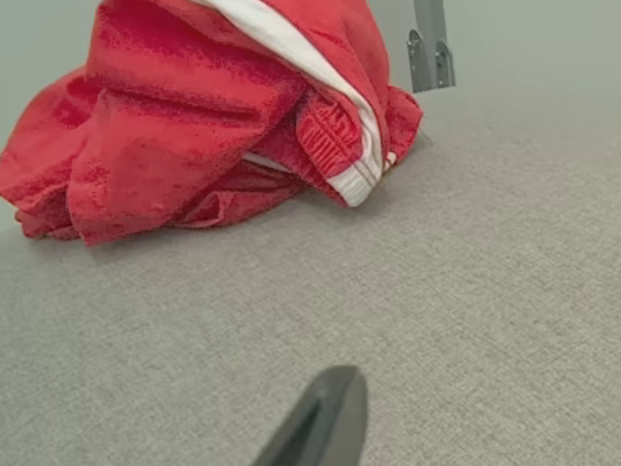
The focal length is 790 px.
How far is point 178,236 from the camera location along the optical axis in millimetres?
434

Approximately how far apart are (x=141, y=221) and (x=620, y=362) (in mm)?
255

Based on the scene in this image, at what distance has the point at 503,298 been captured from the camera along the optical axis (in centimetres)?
31.1

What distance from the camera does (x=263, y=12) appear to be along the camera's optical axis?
1.305ft

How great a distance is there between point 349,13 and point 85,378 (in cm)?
21.5

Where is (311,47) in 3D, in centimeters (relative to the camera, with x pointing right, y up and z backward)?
(0.3, 8.7, -39.2)

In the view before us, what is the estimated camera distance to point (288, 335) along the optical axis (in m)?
0.325

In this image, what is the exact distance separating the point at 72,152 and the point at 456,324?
228 mm

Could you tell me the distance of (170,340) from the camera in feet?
1.140

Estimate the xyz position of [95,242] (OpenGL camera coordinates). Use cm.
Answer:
(-10.5, -0.6, -43.5)

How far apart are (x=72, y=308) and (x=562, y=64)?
2.389 feet

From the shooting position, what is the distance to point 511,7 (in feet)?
3.278

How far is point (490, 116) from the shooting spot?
51.6cm

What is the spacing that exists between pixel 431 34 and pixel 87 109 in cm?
78.6

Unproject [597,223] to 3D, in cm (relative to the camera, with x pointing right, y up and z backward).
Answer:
(13.3, 0.6, -35.2)

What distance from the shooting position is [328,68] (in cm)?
38.9

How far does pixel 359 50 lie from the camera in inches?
16.27
